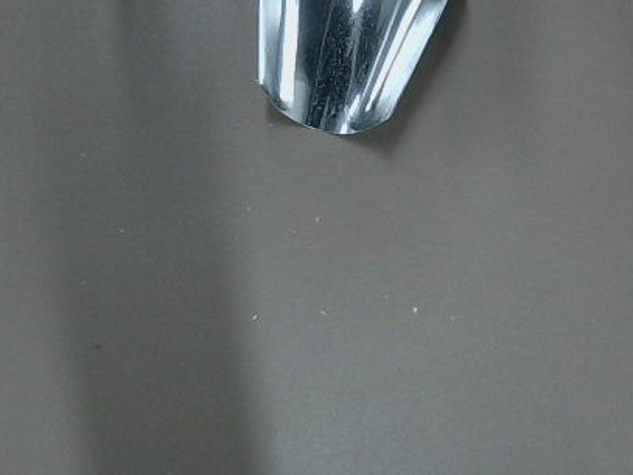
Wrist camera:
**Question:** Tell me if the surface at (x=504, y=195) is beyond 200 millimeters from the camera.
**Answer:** Yes

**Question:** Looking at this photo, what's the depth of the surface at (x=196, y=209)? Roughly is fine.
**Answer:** 374 millimeters

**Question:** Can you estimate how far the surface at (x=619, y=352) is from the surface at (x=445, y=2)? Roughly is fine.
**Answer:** 198 millimeters

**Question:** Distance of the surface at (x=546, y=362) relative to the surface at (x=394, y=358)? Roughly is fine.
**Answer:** 79 millimeters

